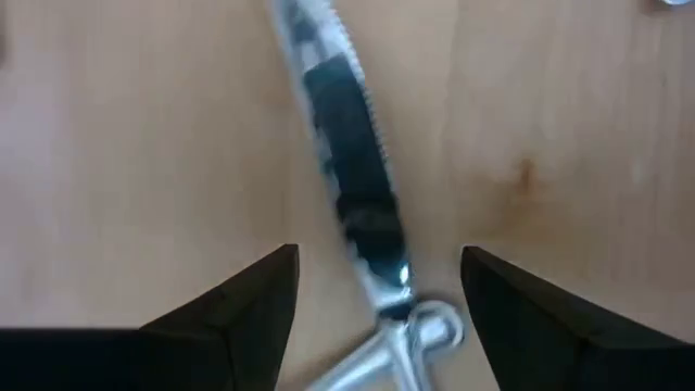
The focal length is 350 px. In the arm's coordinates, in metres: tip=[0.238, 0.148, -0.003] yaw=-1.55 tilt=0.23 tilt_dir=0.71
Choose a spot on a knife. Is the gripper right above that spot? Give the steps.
Knife: at (348, 163)
Spot straight below the gripper: (381, 254)
Offset right in the image ≈ -0.010 m
Offset up in the image ≈ 0.029 m
Image right, in the arm's axes = (cos(yaw), sin(yaw)) = (cos(-1.55), sin(-1.55)) = (0.021, -1.000)
Image up, in the arm's axes = (-sin(yaw), cos(yaw)) = (1.000, 0.021)
Move = offset right * image right + offset up * image up = -0.010 * (0.021, -1.000) + 0.029 * (1.000, 0.021) = (0.029, 0.011) m
Goal = tip + move = (0.238, 0.148) + (0.029, 0.011) = (0.267, 0.159) m
Distance to move = sqrt(0.029^2 + 0.011^2) = 0.031 m
Lined up (within 0.02 m)? 0.031 >= 0.02, so no
